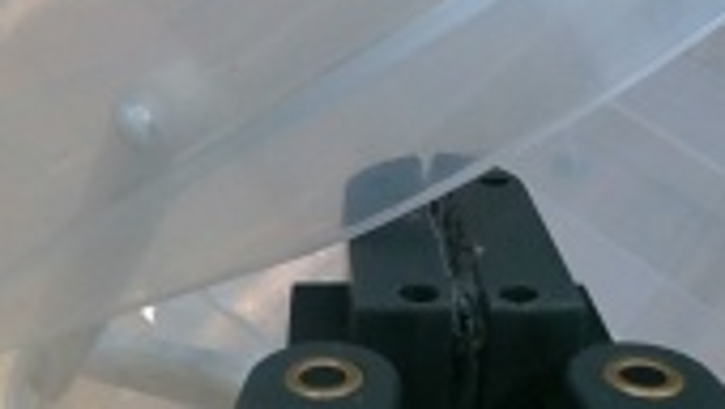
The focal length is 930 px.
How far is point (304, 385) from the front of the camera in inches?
3.08

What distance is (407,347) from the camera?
86 millimetres

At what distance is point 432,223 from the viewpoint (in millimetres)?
107

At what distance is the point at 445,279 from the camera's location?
0.09 meters

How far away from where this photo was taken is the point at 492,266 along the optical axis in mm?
94

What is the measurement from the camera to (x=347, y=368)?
8.0 centimetres

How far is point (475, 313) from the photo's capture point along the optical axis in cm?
9.1

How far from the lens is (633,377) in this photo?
0.259ft
